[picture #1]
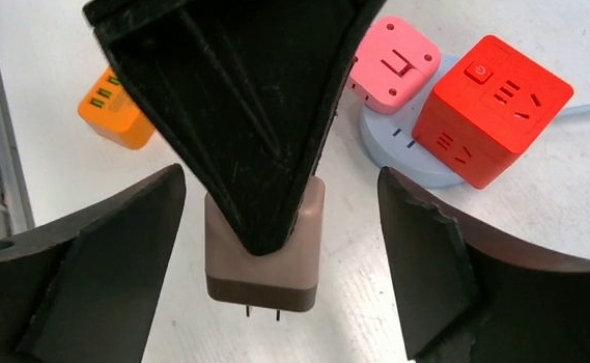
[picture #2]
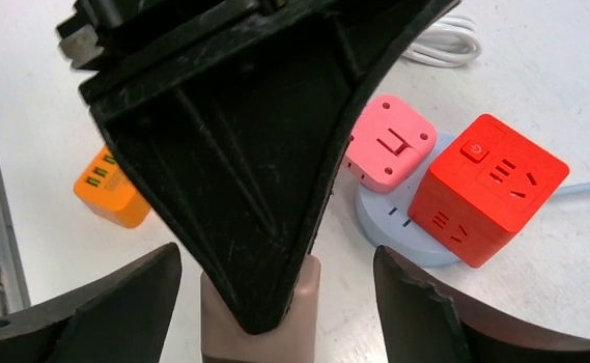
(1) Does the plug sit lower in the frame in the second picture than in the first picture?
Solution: yes
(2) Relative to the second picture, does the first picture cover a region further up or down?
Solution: down
